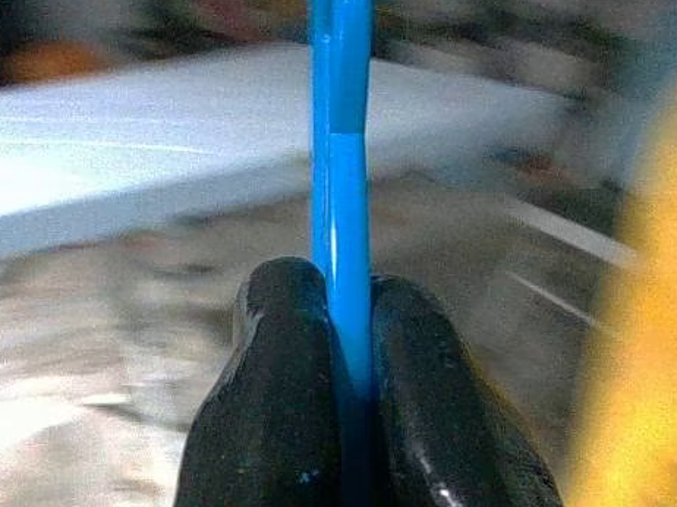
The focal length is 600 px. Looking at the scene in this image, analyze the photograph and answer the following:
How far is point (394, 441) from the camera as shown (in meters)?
0.062

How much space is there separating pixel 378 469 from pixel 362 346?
15 mm

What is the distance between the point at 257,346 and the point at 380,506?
2.3 centimetres

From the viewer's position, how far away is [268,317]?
7.6 centimetres

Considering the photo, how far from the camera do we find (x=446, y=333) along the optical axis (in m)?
0.073

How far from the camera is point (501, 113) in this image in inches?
34.74

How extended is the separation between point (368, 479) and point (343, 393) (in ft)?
0.035

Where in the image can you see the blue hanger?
(340, 100)

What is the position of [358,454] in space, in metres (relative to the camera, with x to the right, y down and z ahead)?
(0.002, 0.024, 0.071)

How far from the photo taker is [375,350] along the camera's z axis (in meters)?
0.075

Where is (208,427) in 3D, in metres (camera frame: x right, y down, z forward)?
(-0.014, 0.019, 0.062)

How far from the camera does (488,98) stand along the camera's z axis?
35.29 inches

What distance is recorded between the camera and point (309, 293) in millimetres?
82

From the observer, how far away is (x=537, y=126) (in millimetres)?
917
